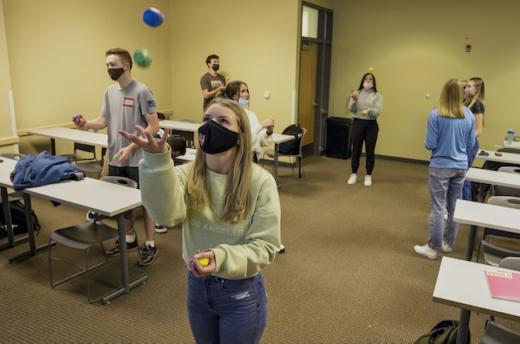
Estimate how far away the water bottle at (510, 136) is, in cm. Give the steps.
Opposite edges: (511, 129), (509, 144)
True size ≈ 21.1 cm
Size in the image = sqrt((511 - 509)^2 + (144 - 129)^2) = 15 px
Focal length ≈ 420 px
Distance from the camera = focal length * true size / size in the image = 420 * 21.1 / 15 = 590.8 cm
